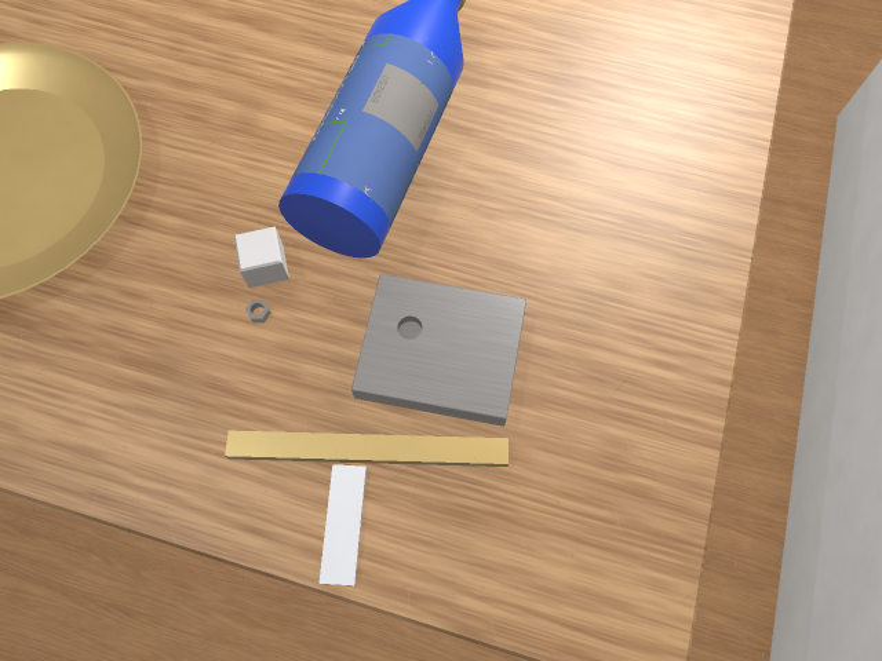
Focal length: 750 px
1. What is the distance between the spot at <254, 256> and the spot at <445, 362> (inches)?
5 inches
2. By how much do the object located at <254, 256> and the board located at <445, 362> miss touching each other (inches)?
2 inches
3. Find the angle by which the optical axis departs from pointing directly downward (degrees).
22°
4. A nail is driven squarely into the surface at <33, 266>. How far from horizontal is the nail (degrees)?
69°
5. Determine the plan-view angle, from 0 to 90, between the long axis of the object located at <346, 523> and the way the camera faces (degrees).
4°
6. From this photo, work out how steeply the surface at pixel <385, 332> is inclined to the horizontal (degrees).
0°
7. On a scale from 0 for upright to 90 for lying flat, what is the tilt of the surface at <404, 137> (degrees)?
41°
